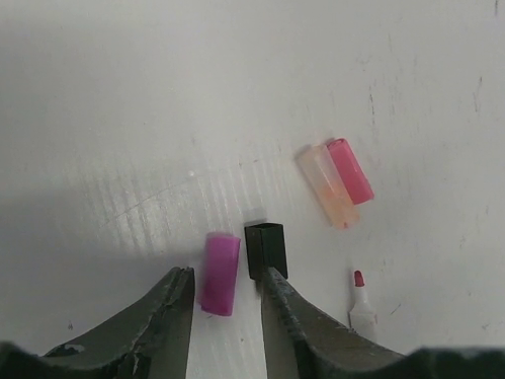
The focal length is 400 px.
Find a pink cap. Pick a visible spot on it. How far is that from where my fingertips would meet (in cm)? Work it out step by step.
Where the fingertips would meet: pixel (225, 275), depth ≈ 14.9 cm
Pink cap: pixel (351, 174), depth ≈ 17.5 cm
Forward = object depth - fingertip depth = 17.5 - 14.9 = 2.6 cm
Right of the fingertips ≈ 5.6 cm
Down from the fingertips ≈ -4.1 cm
Straight-line distance = √(forward² + right² + down²) = √(2.6² + 5.6² + (-4.1)²) = 7.4 cm
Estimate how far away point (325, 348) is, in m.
0.07
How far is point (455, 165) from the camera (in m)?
0.23
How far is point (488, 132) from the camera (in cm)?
23.9
